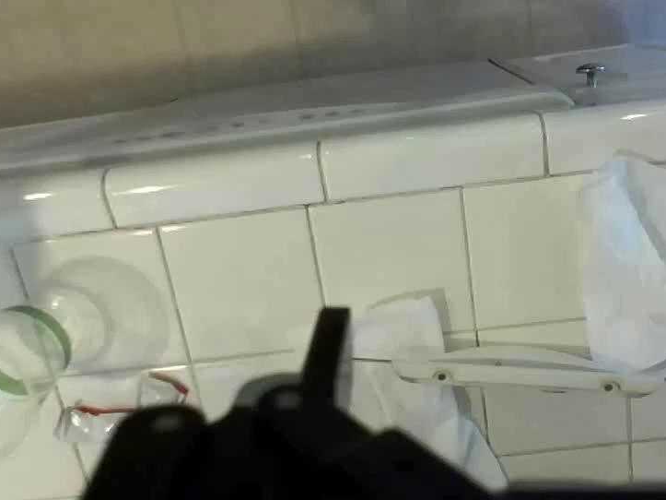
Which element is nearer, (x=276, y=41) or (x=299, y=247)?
(x=299, y=247)

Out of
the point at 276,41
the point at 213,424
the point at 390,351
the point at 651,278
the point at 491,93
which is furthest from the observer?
the point at 276,41

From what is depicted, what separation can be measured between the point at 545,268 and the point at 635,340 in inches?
3.30

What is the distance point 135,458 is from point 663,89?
1.545ft

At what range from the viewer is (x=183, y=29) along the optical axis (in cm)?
141.3

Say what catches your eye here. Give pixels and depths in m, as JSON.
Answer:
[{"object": "slim white handle", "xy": [526, 376], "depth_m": 0.473}, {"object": "worktop", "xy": [388, 249], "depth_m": 0.495}]

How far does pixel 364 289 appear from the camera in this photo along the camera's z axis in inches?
19.98

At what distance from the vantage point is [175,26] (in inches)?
55.70

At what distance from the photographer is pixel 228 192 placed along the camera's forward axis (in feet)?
1.625

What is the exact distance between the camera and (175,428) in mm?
109

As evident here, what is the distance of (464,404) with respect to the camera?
20.53 inches

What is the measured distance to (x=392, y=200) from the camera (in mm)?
483

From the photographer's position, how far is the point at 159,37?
4.679 ft

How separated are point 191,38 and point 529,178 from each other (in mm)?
1105

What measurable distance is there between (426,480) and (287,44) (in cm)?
138.0

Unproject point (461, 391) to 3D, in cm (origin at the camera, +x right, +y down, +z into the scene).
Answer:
(10.1, 11.1, 51.9)

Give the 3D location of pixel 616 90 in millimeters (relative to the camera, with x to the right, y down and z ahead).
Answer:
(212, -119, 487)

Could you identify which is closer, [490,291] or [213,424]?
[213,424]
